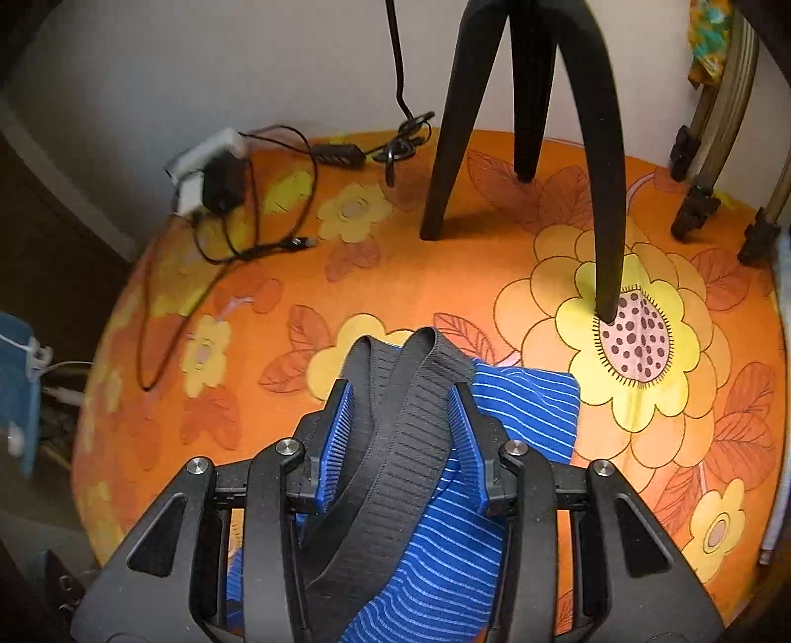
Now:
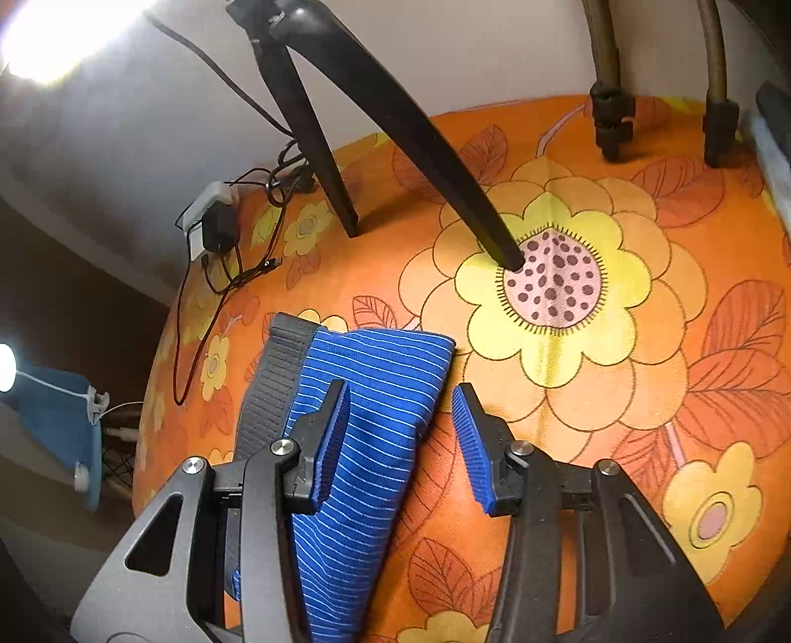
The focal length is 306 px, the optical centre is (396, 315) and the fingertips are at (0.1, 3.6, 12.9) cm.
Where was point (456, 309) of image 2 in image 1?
[557, 351]
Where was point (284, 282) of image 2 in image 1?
[322, 271]
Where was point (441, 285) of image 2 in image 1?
[542, 322]
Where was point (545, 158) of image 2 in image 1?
[630, 219]
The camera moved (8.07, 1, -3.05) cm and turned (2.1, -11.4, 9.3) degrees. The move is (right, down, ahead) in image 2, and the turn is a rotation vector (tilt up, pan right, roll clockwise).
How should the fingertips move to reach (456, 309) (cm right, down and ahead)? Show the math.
Match in image 1: (557, 351)
Lens distortion: too large to triangulate
Depth by eye: about 15.2 cm
Right of the camera = (x - centre x) * depth / focal length = (456 - 396) * 15.2 / 306 = 3.0 cm
Down from the camera = (y - centre y) * depth / focal length = (309 - 315) * 15.2 / 306 = -0.3 cm
Offset = (right, down, depth) - fingertips = (3.0, -0.3, 15.2) - (0.1, 3.6, 12.9) = (2.9, -3.9, 2.3) cm
Would the fingertips close on that exact spot? no
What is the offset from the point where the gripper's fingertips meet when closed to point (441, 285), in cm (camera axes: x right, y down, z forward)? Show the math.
Match in image 1: (542, 322)
Lens distortion: small
Corrected for the turn = (542, 322) rotated by (-2.1, 11.4, -9.3) degrees = (626, 303)
Disparity in x = 626 - 441 = 185 px
Pixels from centre = 626 - 396 = 230 px
Depth = (focal length * move right - pixels from centre * move ahead) / disparity = (306 * 8.07 - 230 * (-3.05)) / 185 = (2469.42 - (-701.5)) / 185 = 3170.92 / 185 = 17.1 cm
Right of the camera = (x - centre x) * depth / focal length = (441 - 396) * 17.1 / 306 = 2.5 cm
Down from the camera = (y - centre y) * depth / focal length = (285 - 315) * 17.1 / 306 = -1.7 cm
Offset = (right, down, depth) - fingertips = (2.5, -1.7, 17.1) - (0.1, 3.6, 12.9) = (2.4, -5.3, 4.2) cm
Would the fingertips close on that exact spot? no
